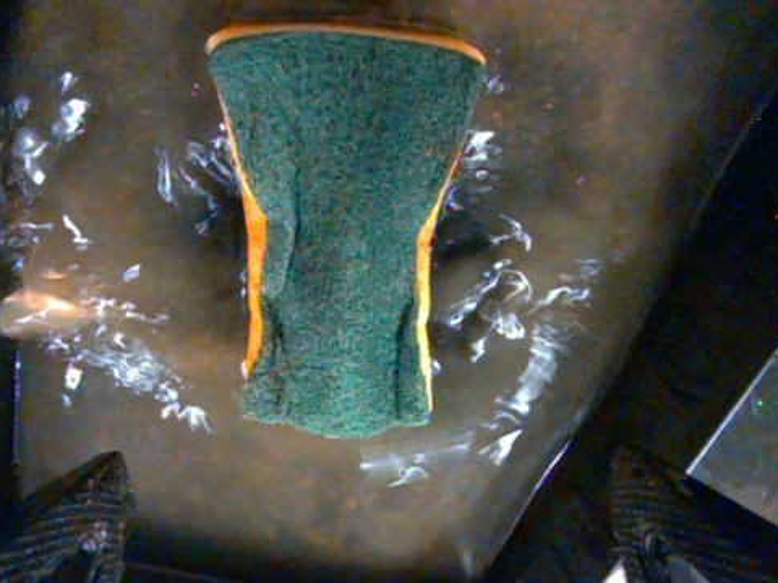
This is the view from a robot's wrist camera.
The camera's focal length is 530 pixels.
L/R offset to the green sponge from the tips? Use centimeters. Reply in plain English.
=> Relative to the jaws, the side-to-side position of the green sponge is 0.4 cm to the left.
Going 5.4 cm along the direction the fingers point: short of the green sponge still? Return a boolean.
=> False
